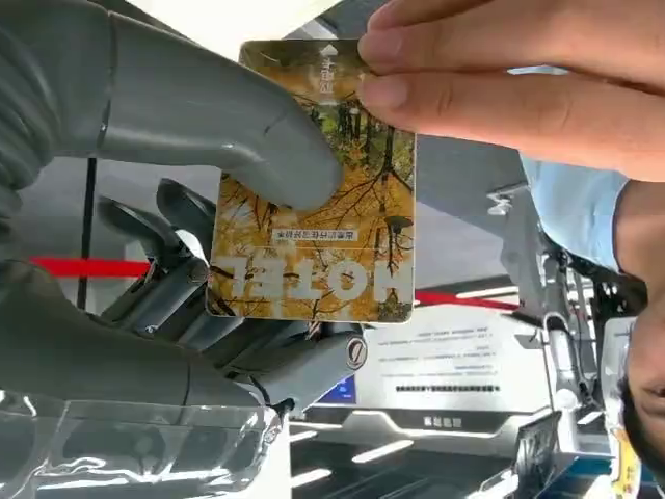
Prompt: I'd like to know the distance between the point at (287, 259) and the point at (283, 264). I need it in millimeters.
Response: about 2 mm

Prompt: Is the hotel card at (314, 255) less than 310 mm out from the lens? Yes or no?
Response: yes

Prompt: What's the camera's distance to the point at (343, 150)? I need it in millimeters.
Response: about 128 mm

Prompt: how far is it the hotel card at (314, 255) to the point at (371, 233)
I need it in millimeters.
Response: about 17 mm

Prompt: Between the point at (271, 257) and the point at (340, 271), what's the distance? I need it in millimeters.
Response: about 20 mm

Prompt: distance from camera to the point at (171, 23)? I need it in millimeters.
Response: about 491 mm

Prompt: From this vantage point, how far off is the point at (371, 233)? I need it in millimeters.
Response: about 125 mm

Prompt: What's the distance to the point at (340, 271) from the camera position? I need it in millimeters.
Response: about 124 mm

